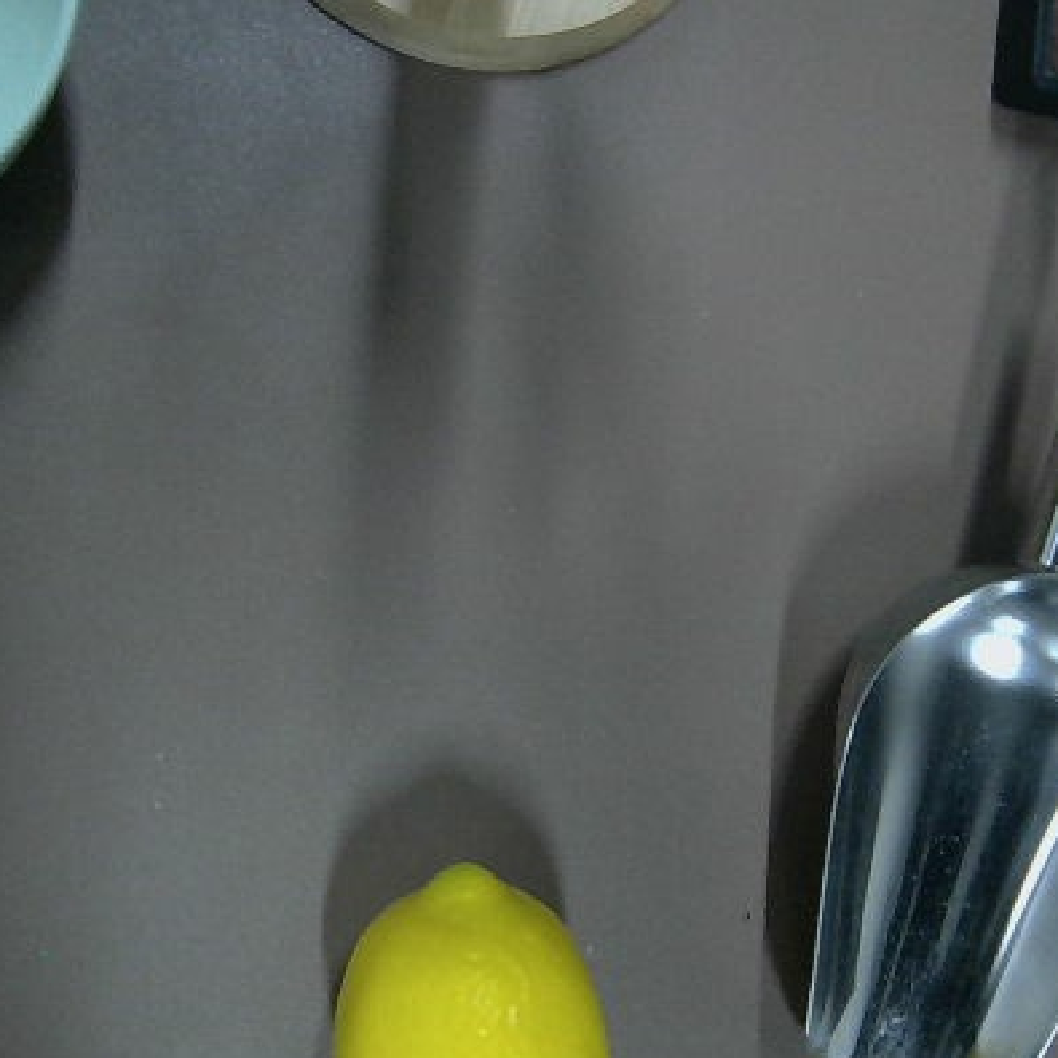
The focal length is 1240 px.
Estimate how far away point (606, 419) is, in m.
0.340
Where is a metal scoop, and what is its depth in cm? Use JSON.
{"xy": [1019, 700], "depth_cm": 32.5}
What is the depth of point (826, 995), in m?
0.330
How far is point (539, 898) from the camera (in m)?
0.333
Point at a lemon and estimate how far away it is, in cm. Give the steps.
Position in the image: (470, 1019)
Edges: (338, 1008), (601, 1008)
Size in the image = 601 - 338 = 263 px
True size: about 6.0 cm
Distance = focal length * true size / size in the image = 1240 * 6.0 / 263 = 28.3 cm
